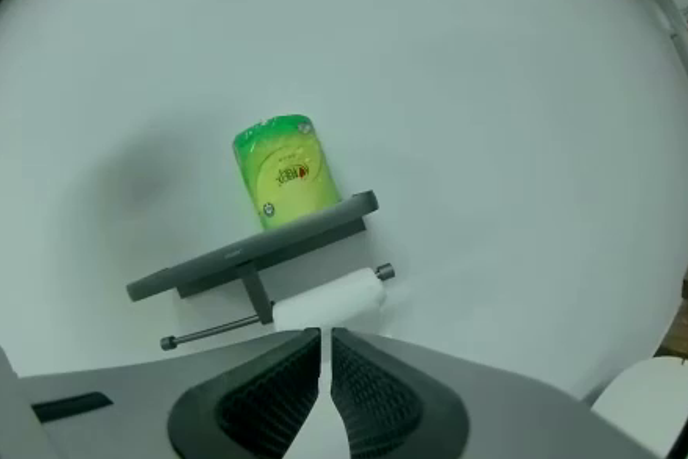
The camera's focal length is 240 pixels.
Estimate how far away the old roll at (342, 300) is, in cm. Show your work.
True size ~ 11.8 cm
Edges: (271, 329), (383, 284)
Size in the image = sqrt((383 - 271)**2 + (329 - 284)**2) = 121 px
Depth = focal length * true size / size in the image = 240 * 11.8 / 121 = 23.4 cm
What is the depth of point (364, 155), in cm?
31.3
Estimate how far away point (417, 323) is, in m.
0.31
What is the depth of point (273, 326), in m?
0.30
